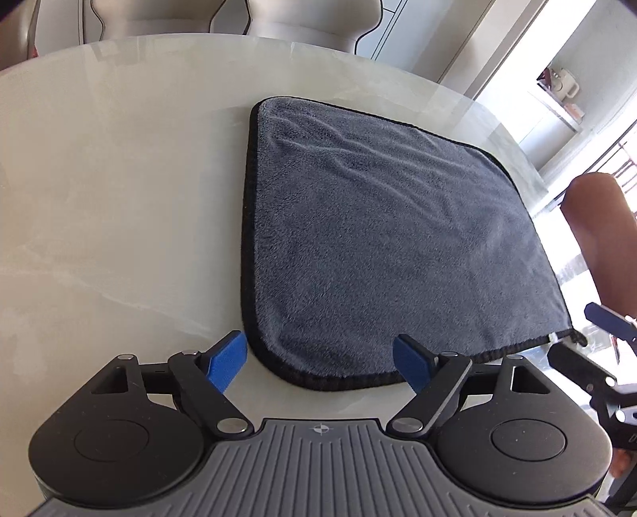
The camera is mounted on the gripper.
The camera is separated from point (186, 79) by 9.5 inches.
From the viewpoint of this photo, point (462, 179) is 11.8 inches away.
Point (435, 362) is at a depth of 3.8 inches.
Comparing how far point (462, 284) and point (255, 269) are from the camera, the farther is point (462, 284).
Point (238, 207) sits 7.4 inches from the camera.
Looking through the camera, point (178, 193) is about 7.0 inches away.
